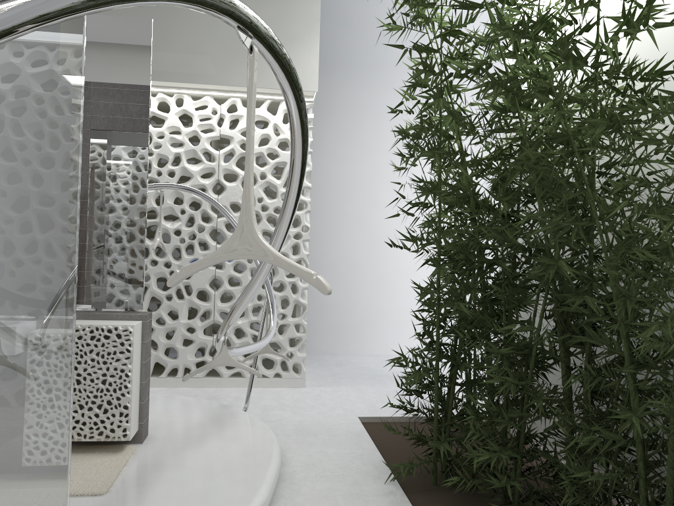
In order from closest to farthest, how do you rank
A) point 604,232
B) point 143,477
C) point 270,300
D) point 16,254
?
1. point 16,254
2. point 604,232
3. point 143,477
4. point 270,300

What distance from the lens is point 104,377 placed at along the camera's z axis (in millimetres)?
3556

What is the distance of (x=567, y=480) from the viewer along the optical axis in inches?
110

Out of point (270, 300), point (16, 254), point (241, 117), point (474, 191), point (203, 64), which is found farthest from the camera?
point (241, 117)

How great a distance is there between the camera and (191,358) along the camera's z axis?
6.21 metres

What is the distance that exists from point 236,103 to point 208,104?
0.98ft

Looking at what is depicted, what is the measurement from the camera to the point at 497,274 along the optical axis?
3833mm

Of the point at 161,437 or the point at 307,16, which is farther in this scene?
the point at 307,16

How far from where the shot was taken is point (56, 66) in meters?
2.05

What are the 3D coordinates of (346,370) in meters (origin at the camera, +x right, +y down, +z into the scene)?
(0.12, 1.49, 7.40)

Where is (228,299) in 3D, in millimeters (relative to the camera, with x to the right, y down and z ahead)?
(-1312, 559, 7033)

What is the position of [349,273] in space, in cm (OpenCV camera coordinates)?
(18, 30, 871)

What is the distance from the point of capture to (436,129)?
3409 mm

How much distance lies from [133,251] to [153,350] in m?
2.51

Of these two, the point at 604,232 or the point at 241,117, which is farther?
the point at 241,117

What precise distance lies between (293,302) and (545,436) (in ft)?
11.4

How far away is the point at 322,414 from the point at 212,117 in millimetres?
3286

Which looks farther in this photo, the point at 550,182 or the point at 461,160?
the point at 461,160

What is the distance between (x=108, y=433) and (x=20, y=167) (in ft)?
7.47

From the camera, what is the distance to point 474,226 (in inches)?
141

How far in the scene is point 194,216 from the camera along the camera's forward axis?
621 centimetres

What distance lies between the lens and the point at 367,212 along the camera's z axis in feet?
28.7

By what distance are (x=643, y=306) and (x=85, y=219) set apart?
11.1ft
